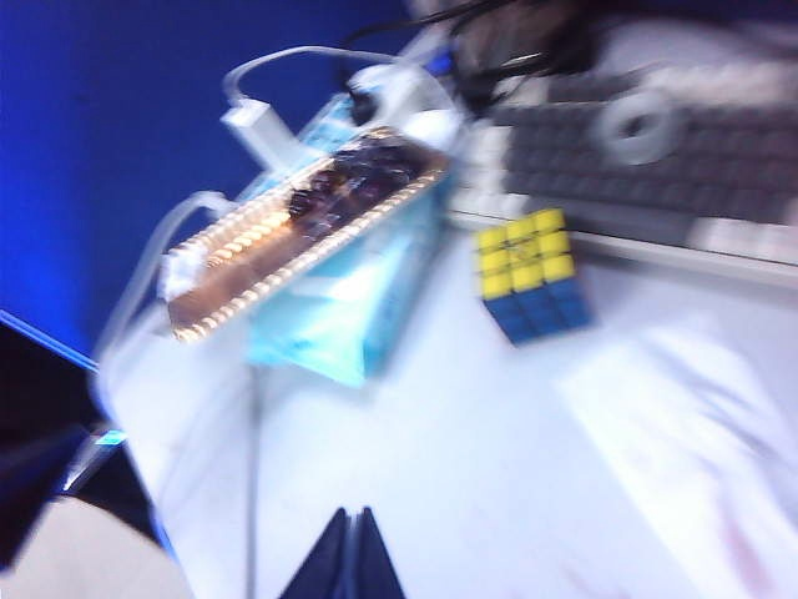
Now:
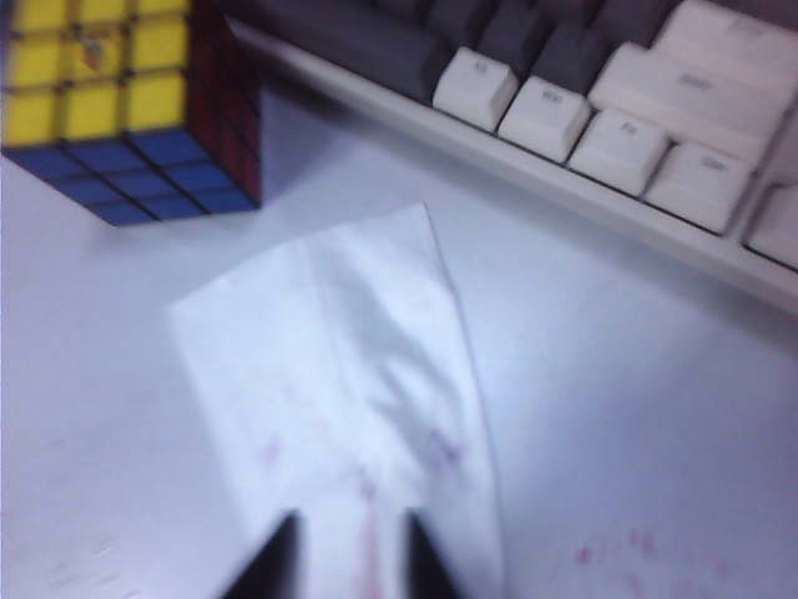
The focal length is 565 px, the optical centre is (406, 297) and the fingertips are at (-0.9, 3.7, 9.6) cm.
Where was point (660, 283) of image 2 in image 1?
out of view
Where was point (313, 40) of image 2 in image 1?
[617, 228]
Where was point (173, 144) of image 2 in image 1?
[566, 287]
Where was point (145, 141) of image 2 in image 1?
[553, 287]
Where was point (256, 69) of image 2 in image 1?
[582, 253]
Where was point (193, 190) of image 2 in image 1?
[566, 314]
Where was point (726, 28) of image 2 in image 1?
out of view
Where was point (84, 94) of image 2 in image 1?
[518, 270]
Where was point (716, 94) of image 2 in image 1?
out of view
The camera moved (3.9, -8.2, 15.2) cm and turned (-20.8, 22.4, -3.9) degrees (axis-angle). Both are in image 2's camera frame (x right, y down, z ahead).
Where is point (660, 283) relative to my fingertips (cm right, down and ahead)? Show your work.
Match in image 1: out of view, so can't triangulate
Depth by eye ≈ 19.2 cm
Right of the camera = (x − centre x) × depth / focal length = (660 − 406) × 19.2 / 565 = 8.6 cm
Down from the camera = (y − centre y) × depth / focal length = (283 − 297) × 19.2 / 565 = -0.5 cm
From the fingertips = (right, down, depth) − fingertips = (8.6, -0.5, 19.2) − (-0.9, 3.7, 9.6) = (9.5, -4.2, 9.6) cm
Would closing now pinch that exact spot? no
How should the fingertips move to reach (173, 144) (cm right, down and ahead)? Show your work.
Match in image 1: (566, 287)
Lens distortion: small
Without the rotation = (566, 287) rotated by (20.8, -22.4, 3.9) degrees = (349, 76)
Parallax in x = 349 − 173 = 176 px
Pixels from centre = 349 − 406 = -57 px
Depth = (focal length × move right − pixels from centre × move ahead) / parallax = (565 × 3.9 − (-57) × 15.2) / 176 = (2203.5 − (-866.4)) / 176 = 3069.9 / 176 = 17.4 cm
Right of the camera = (x − centre x) × depth / focal length = (173 − 406) × 17.4 / 565 = -7.2 cm
Down from the camera = (y − centre y) × depth / focal length = (144 − 297) × 17.4 / 565 = -4.7 cm
From the fingertips = (right, down, depth) − fingertips = (-7.2, -4.7, 17.4) − (-0.9, 3.7, 9.6) = (-6.3, -8.4, 7.8) cm
Would closing now pinch that exact spot? no
